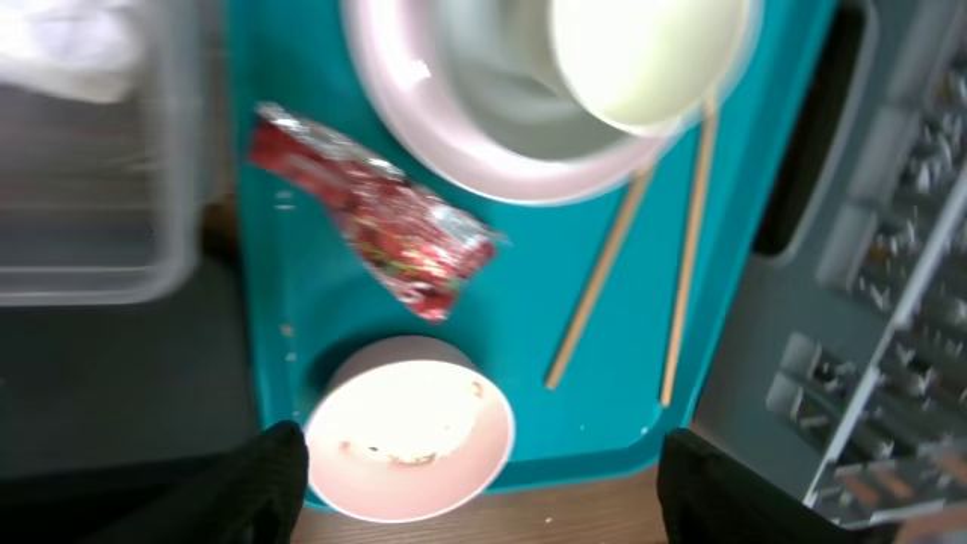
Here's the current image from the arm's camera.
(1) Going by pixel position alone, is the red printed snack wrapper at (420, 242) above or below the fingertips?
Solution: above
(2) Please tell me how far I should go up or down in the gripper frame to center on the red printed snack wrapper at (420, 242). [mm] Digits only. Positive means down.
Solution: 27
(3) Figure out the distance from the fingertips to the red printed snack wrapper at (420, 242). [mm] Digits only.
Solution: 174
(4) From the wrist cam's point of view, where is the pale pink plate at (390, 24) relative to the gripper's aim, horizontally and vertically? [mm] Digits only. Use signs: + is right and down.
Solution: (-42, -76)
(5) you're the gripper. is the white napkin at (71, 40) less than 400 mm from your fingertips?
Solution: yes
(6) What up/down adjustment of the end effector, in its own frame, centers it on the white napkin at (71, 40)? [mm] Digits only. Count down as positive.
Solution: -71
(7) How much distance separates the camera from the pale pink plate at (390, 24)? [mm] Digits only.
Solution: 218
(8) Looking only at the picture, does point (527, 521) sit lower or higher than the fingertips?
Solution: lower
